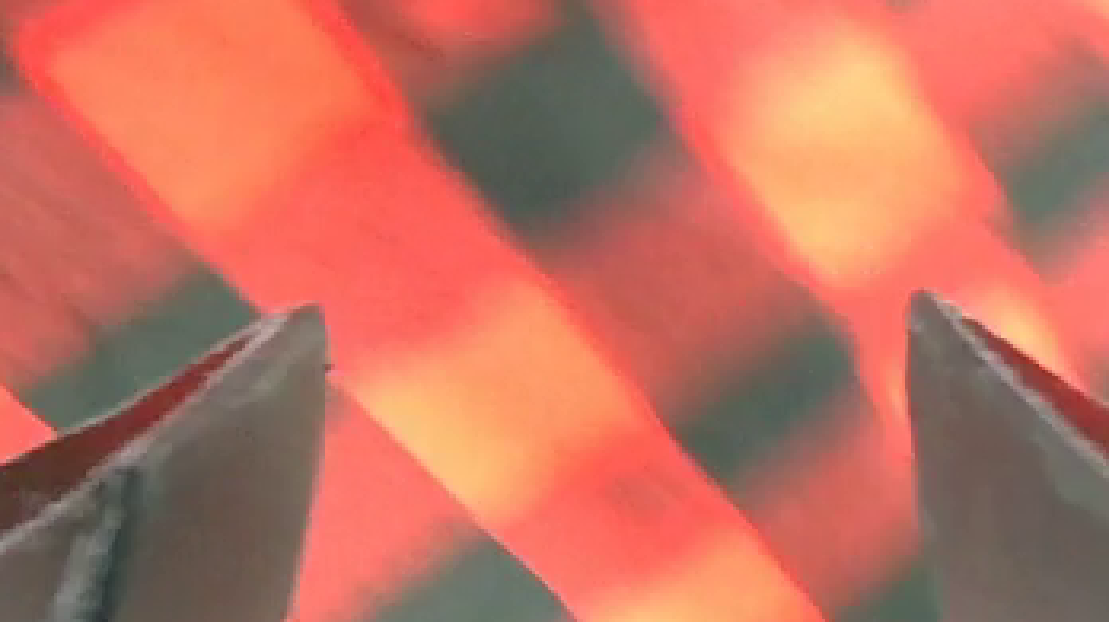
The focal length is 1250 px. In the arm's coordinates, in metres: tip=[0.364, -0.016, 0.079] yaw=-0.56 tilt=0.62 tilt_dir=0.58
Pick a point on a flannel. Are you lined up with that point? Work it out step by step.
Flannel: at (546, 46)
Where the gripper would land if lowered straight down: (489, 148)
Error right in the image ≈ 0.010 m
Error up in the image ≈ 0.017 m
Image right, in the arm's axes = (cos(yaw), sin(yaw)) = (cos(-0.56), sin(-0.56)) = (0.847, -0.531)
Image up, in the arm's axes = (-sin(yaw), cos(yaw)) = (0.531, 0.847)
Move = error right × image right + error up × image up = 0.010 × (0.847, -0.531) + 0.017 × (0.531, 0.847) = (0.017, 0.009) m
New position = tip + move = (0.364, -0.016) + (0.017, 0.009) = (0.381, -0.007) m
Distance to move = √(0.017² + 0.009²) = 0.019 m
Lined up (within 0.02 m)? 0.019 < 0.02, so yes
